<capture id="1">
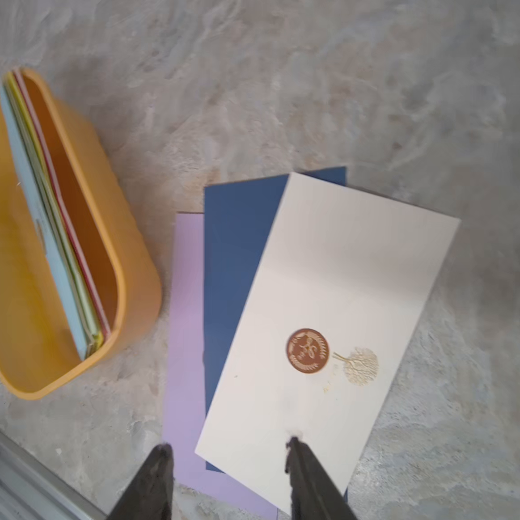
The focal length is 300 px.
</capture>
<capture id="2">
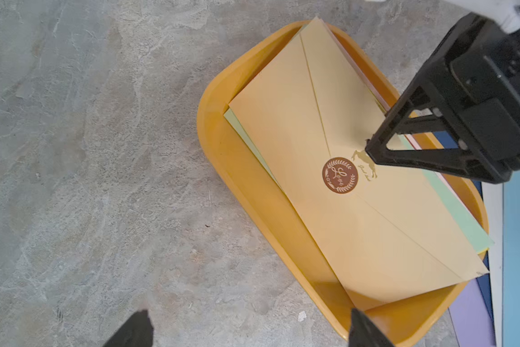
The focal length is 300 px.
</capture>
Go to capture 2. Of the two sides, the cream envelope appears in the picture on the right.
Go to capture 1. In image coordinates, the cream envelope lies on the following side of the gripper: right.
